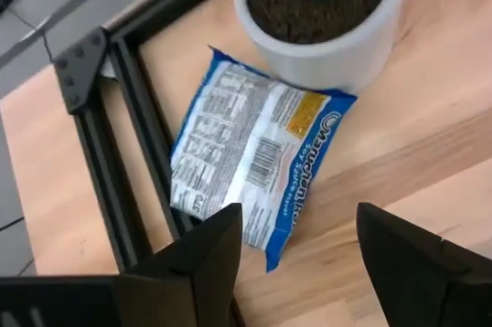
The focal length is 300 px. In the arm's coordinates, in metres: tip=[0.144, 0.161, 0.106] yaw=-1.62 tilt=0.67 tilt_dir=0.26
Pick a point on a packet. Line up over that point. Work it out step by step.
Packet: pixel (260, 126)
Spot straight below the gripper: (324, 234)
Gap right in the picture ≈ -0.039 m
Gap up in the picture ≈ 0.074 m
Picture right, in the arm's axes = (cos(yaw), sin(yaw)) = (cos(-1.62), sin(-1.62)) = (-0.049, -0.999)
Picture up, in the arm's axes = (-sin(yaw), cos(yaw)) = (0.999, -0.049)
Move = gap right × picture right + gap up × picture up = -0.039 × (-0.049, -0.999) + 0.074 × (0.999, -0.049) = (0.076, 0.035) m
New position = tip + move = (0.144, 0.161) + (0.076, 0.035) = (0.220, 0.196) m
Length of the move = √(0.076² + 0.035²) = 0.084 m
Already lined up (within 0.02 m)? 0.084 ≥ 0.02, so no
